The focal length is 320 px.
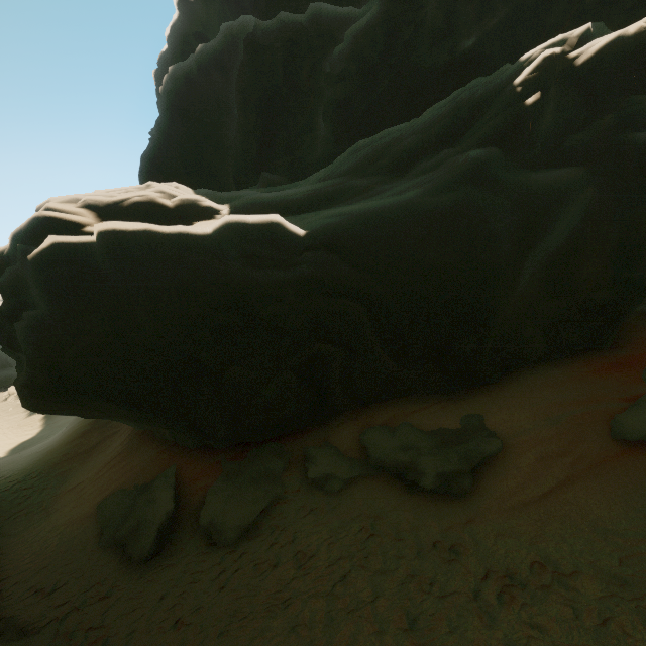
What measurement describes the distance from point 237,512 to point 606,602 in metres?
8.02

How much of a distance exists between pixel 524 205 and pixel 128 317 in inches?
426

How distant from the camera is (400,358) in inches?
386

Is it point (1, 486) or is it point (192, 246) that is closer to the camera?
point (192, 246)

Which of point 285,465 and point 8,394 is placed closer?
point 285,465

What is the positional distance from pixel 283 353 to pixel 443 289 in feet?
16.6

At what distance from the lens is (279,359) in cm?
1041

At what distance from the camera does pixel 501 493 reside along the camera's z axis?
7.35 meters

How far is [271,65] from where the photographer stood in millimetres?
22250

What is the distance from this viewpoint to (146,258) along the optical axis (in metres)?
8.41

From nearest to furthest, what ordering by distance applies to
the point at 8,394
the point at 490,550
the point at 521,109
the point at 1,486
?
1. the point at 490,550
2. the point at 521,109
3. the point at 1,486
4. the point at 8,394

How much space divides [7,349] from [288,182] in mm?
17768

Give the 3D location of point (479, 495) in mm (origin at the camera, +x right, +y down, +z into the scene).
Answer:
(3645, 3996, 7500)

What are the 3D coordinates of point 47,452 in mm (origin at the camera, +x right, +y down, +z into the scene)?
(-14131, 6663, 16594)

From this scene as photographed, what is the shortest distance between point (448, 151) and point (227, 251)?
7504 mm

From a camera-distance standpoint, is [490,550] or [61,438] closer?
[490,550]

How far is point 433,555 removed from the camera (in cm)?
679

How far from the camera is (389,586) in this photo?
21.0 feet

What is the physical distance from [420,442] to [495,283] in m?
4.69

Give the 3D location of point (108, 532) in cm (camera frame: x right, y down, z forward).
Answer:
(-636, 621, 958)

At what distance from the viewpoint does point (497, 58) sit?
51.1 feet

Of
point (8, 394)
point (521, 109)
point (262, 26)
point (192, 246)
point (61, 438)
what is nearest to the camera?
point (192, 246)

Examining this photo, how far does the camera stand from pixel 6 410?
32.1 metres
